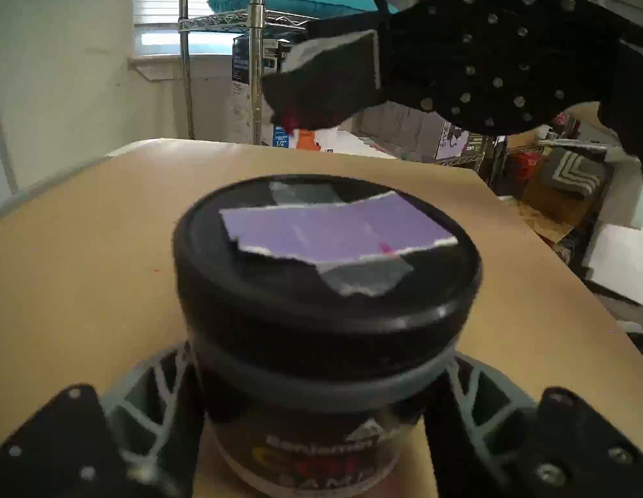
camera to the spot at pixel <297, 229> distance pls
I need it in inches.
Along the camera's viewing axis, the spot at pixel <297, 229> is 2.8 in out.

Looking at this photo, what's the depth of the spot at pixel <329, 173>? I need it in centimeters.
The estimated depth of the spot at pixel <329, 173> from the camera is 36.3 cm.

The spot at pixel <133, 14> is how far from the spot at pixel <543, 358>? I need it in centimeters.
The spot at pixel <543, 358> and the spot at pixel <133, 14> sit about 113.2 cm from each other.

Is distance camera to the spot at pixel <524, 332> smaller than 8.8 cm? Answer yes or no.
no

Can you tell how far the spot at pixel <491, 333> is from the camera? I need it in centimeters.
The distance from the camera to the spot at pixel <491, 333> is 16.2 cm.

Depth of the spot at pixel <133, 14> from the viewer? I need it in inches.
In camera coordinates, the spot at pixel <133, 14> has a depth of 29.6 in.

